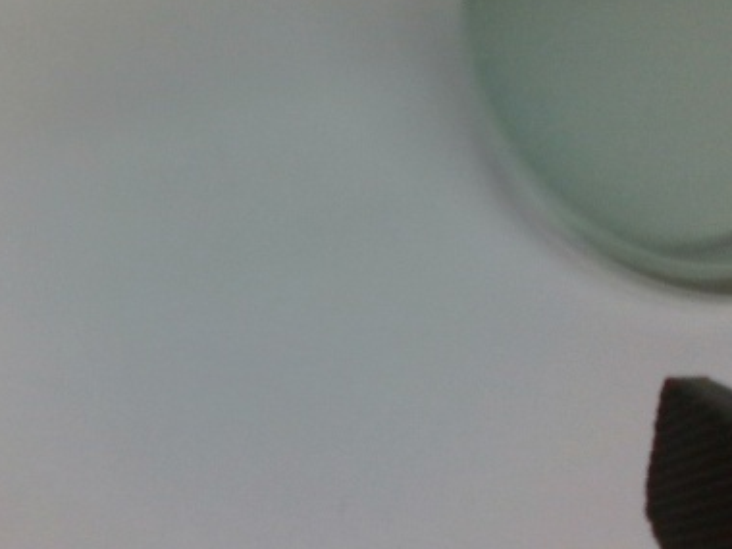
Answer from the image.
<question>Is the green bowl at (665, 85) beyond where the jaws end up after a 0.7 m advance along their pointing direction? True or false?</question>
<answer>False</answer>
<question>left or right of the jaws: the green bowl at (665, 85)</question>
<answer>Right</answer>
